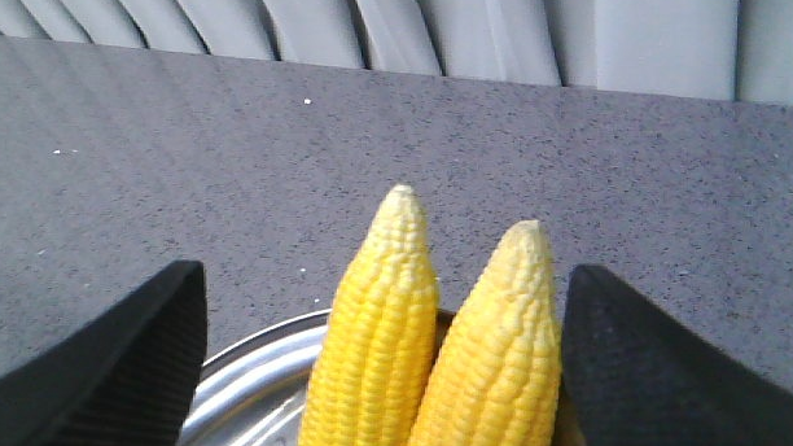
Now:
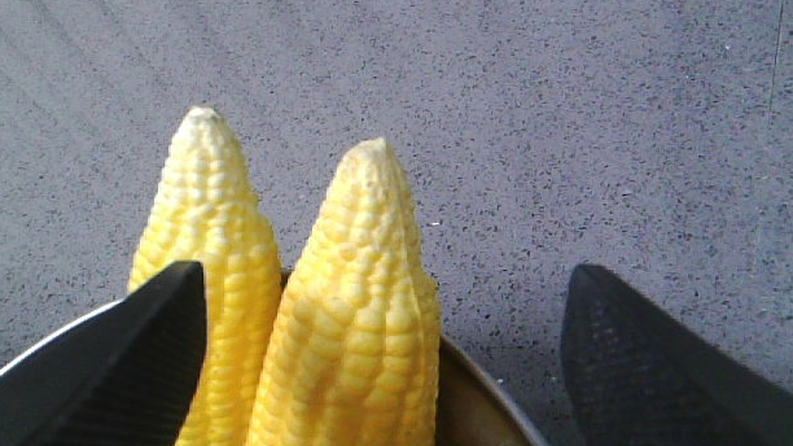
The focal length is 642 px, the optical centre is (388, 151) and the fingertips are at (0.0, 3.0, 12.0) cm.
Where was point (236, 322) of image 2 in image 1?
[413, 339]
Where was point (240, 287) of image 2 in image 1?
[418, 314]
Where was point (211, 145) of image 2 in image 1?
[411, 213]
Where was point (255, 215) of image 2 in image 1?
[429, 264]
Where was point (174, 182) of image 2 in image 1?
[382, 235]
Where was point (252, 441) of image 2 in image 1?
[424, 425]
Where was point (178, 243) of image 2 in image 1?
[381, 277]
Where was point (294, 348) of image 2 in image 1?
[467, 359]
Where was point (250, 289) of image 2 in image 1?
[424, 316]
